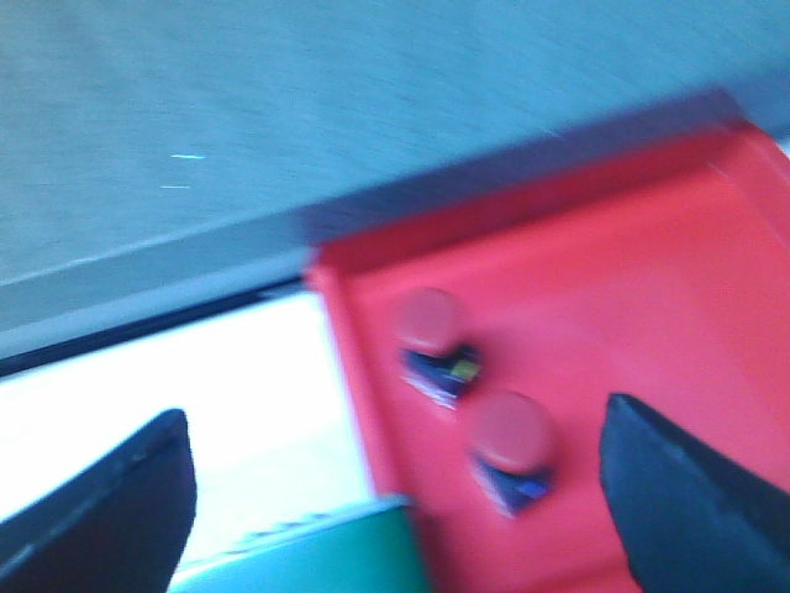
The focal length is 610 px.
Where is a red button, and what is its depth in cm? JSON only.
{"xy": [511, 431], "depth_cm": 28.1}
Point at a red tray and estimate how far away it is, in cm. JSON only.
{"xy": [632, 272], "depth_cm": 40.8}
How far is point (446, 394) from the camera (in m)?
0.36
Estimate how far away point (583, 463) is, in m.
0.34
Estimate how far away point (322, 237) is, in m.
0.38
